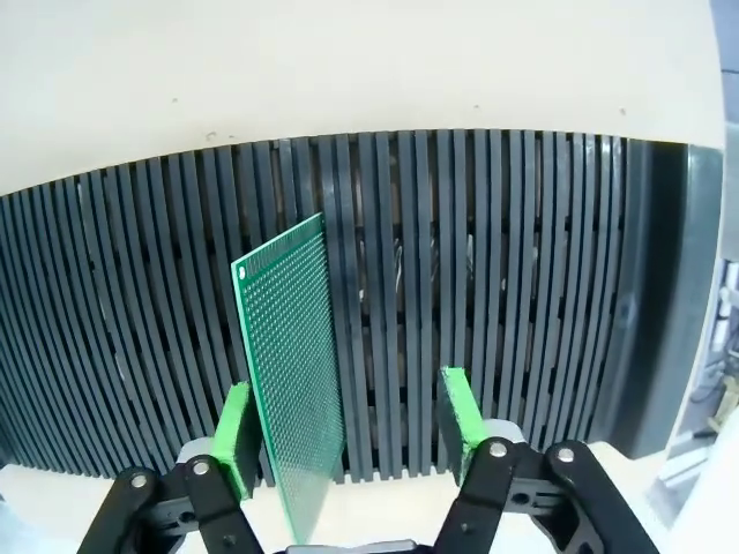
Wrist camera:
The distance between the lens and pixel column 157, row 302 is 0.18 metres.
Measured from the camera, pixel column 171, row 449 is 0.21 metres away.
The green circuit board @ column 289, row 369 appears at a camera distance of 0.14 metres.
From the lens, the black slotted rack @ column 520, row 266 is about 0.18 metres away.
